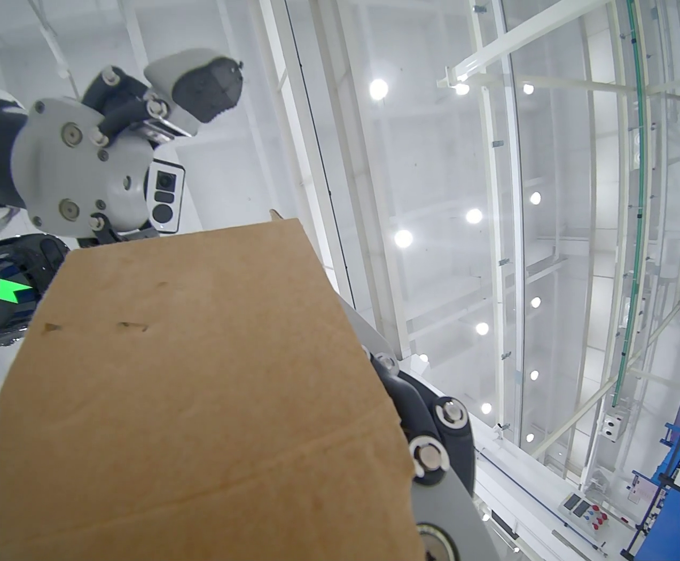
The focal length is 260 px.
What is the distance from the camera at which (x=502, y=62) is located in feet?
9.85

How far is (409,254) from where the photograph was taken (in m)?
4.93

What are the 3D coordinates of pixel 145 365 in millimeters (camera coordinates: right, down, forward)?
(-42, 18, 51)

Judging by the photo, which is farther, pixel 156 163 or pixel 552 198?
pixel 552 198

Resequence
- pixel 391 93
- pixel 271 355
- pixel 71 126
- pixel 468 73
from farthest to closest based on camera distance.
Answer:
pixel 391 93 → pixel 468 73 → pixel 71 126 → pixel 271 355

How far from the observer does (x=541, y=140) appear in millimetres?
3778

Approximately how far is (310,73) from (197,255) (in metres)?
5.45

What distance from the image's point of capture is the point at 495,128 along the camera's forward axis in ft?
11.40

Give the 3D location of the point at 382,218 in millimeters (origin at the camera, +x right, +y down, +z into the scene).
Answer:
(750, -1085, 4539)

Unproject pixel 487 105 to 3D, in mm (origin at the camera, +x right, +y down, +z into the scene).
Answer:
(1950, -2311, 3349)

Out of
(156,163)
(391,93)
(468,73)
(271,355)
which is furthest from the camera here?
(391,93)

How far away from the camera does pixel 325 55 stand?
4.15 meters

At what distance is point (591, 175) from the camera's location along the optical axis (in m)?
3.82

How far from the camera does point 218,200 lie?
5.19 m

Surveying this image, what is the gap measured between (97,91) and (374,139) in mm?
4831

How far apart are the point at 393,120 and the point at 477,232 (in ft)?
7.74

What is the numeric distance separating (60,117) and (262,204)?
18.395 feet

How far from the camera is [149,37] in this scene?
4083 millimetres

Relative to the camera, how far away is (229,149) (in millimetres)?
4968

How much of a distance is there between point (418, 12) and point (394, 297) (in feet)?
14.78

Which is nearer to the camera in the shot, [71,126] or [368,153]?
[71,126]

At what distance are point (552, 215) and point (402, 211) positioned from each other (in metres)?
2.40

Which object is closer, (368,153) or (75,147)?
(75,147)
